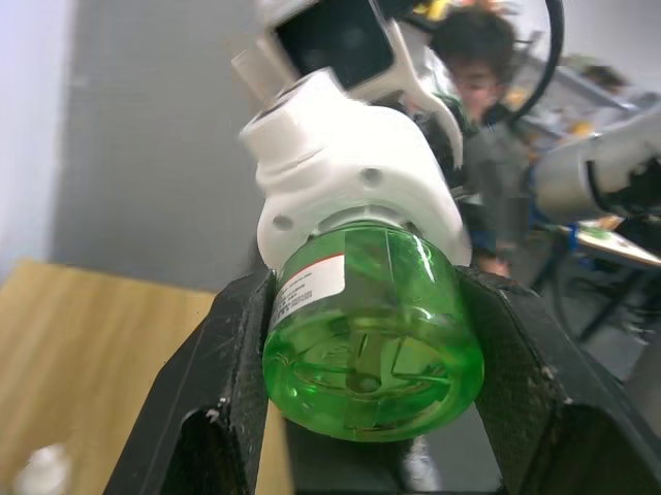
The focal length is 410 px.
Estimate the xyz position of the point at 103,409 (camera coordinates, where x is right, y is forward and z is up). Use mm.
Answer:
(-185, 330, -132)

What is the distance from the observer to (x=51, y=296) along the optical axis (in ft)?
1.338

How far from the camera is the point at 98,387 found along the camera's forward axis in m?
0.346

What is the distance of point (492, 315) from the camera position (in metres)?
0.075

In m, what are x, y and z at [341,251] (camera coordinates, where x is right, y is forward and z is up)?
(0.002, 0.085, -0.001)

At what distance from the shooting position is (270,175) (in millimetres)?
104

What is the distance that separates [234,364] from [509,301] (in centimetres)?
4.9

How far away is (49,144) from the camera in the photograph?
0.527 meters

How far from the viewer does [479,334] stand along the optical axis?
8.0 centimetres

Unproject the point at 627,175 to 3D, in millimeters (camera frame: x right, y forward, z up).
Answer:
(182, 247, 45)

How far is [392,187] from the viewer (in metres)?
0.100

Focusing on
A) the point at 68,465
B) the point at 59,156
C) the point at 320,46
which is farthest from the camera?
the point at 59,156

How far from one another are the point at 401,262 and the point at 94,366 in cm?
37.4

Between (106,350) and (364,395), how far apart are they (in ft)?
1.236

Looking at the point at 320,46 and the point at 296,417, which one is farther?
the point at 320,46

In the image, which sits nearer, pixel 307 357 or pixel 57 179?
pixel 307 357

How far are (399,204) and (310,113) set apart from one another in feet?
0.104

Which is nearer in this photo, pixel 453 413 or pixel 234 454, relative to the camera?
pixel 234 454

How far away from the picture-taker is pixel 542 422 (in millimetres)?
59

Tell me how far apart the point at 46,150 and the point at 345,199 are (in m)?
0.578

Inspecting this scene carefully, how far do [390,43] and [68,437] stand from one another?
338 mm

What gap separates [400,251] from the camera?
0.085m

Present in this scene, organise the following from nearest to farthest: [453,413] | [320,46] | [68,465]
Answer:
[453,413] → [320,46] → [68,465]
